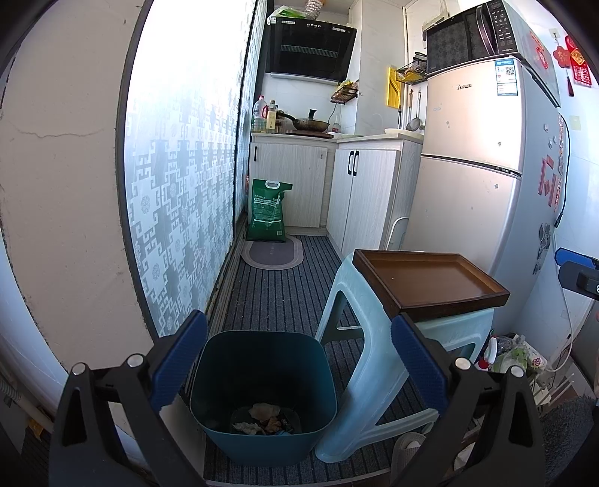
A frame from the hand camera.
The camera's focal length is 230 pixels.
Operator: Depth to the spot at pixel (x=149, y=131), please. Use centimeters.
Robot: 26.0
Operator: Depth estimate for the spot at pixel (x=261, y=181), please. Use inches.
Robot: 60.3
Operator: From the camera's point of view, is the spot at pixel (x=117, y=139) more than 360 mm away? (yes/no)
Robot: no
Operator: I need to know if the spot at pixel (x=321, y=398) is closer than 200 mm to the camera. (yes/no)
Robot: no
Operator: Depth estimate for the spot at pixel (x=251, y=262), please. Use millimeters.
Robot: 1273
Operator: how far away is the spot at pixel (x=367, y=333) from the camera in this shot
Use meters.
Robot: 0.320
